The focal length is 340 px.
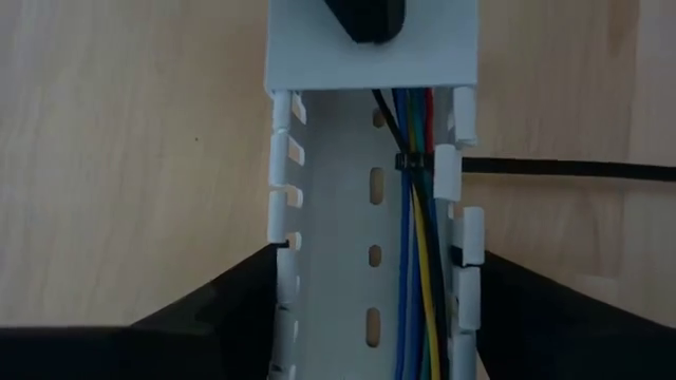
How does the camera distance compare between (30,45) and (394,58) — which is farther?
(30,45)

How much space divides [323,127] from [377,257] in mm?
48

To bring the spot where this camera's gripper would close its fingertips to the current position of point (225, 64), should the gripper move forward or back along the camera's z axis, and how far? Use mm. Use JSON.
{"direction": "forward", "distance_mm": 36}

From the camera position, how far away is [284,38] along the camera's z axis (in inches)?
3.30

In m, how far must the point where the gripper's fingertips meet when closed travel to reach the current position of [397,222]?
0.014

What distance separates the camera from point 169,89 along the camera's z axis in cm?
14.7

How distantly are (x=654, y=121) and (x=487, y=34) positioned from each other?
0.067 m

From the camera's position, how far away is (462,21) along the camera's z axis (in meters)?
0.078

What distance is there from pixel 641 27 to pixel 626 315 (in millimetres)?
121

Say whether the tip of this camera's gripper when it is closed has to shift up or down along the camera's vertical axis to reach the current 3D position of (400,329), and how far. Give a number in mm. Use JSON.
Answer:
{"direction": "down", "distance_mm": 24}

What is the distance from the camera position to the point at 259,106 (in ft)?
0.465

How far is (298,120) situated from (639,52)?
0.128 meters

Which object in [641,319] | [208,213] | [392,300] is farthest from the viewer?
[208,213]

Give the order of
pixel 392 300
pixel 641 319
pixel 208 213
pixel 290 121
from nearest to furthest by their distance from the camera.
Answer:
pixel 641 319, pixel 290 121, pixel 392 300, pixel 208 213

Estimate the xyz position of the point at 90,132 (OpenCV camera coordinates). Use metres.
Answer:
(-0.110, -0.027, 0.149)

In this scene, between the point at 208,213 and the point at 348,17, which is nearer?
the point at 348,17

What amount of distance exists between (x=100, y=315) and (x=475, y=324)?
14.3 cm

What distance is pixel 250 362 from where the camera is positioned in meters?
0.071

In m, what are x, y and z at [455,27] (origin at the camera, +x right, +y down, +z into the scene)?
(0.026, -0.038, 0.078)

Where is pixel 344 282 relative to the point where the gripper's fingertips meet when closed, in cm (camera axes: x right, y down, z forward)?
(-0.9, 1.0, 0.4)

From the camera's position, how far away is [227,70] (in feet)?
0.477

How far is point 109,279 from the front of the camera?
139 millimetres

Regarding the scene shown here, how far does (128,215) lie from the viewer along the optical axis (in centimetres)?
14.2

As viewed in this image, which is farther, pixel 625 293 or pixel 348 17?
pixel 625 293

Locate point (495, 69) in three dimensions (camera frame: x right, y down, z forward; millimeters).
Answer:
(59, -48, 130)

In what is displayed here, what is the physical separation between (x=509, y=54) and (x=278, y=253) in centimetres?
11.5

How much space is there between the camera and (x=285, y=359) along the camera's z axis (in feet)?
0.277
